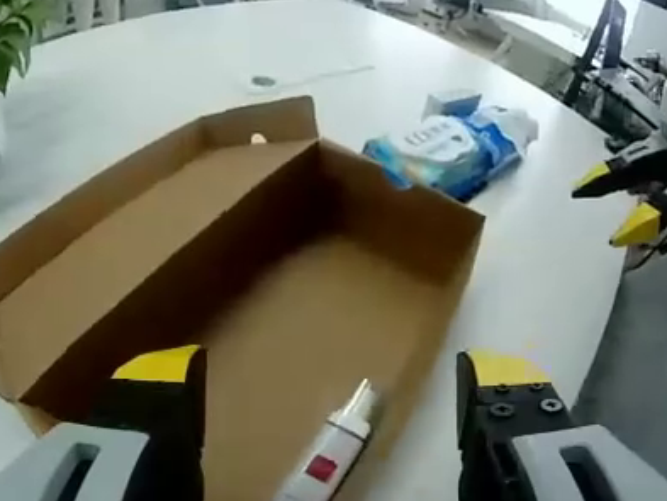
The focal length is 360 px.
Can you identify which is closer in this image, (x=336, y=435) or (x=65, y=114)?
(x=336, y=435)

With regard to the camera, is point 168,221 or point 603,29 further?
point 603,29

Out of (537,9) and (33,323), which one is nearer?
(33,323)

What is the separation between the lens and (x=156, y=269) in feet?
0.612

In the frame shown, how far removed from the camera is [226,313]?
0.884ft

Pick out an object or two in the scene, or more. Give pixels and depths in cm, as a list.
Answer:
- wipes pack [452, 148]: 35.8 cm
- brown cardboard shoe box [274, 267]: 30.5 cm
- white spray bottle [321, 462]: 18.8 cm

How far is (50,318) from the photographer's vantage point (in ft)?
0.549

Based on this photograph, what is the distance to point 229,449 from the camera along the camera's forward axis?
0.204m

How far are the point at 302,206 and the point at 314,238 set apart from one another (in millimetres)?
35

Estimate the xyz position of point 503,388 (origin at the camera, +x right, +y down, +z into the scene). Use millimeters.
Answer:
(49, 42, 92)

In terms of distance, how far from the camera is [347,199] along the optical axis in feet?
1.022

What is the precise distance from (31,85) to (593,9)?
218.86 inches

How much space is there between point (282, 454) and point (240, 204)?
0.558 feet

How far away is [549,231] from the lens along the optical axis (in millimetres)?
403

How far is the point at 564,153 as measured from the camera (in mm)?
558

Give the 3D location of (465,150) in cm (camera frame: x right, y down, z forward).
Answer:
(14.4, -10.5, 36.0)

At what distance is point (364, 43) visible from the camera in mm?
748
